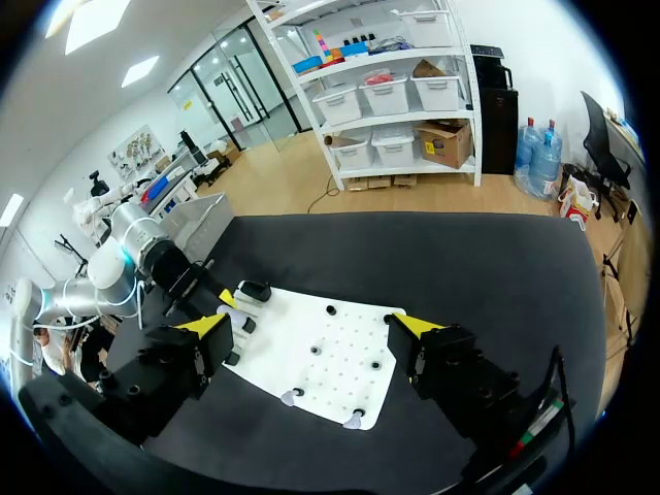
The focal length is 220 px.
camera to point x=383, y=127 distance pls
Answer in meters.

1.490 m

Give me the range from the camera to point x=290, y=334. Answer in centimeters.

28.8 cm

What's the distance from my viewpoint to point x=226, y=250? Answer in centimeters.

50.6 cm

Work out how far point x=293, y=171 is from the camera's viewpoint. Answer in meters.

2.461 m

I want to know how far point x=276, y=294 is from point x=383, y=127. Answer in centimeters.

161.1 cm

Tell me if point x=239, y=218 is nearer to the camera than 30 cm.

no

